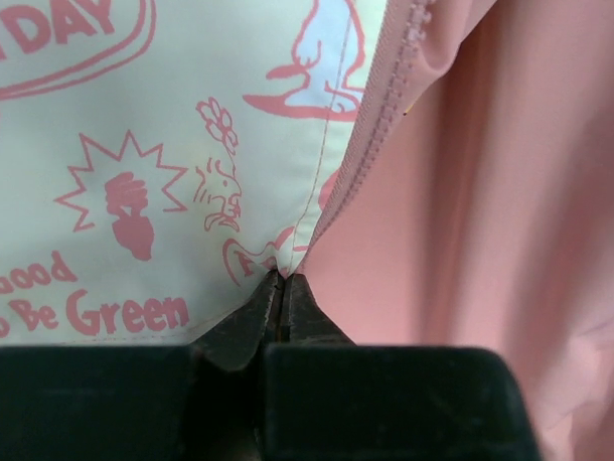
(1) How much distance lies between the point at 162,337 and the point at 494,330, point to point?
(A) 29.4 centimeters
(B) 8.6 centimeters
(C) 15.9 centimeters
(D) 54.5 centimeters
Solution: C
(2) Compute the depth difference, the point at 460,245 minus the point at 73,120.
(A) 11.6 centimeters
(B) 6.9 centimeters
Solution: B
(3) How far does the point at 340,266 lie from the point of view of this shot?
(A) 38.7 centimeters
(B) 57.7 centimeters
(C) 17.4 centimeters
(D) 26.0 centimeters
Solution: C
(4) Please tell me the depth of the point at 130,291 as seen from the camera.
(A) 19.4 centimeters
(B) 13.4 centimeters
(C) 9.3 centimeters
(D) 6.4 centimeters
Solution: B
(5) Ranking the point at 311,164 and the point at 494,330 by distance from the camera, which comes out farther?
(A) the point at 494,330
(B) the point at 311,164
Solution: A
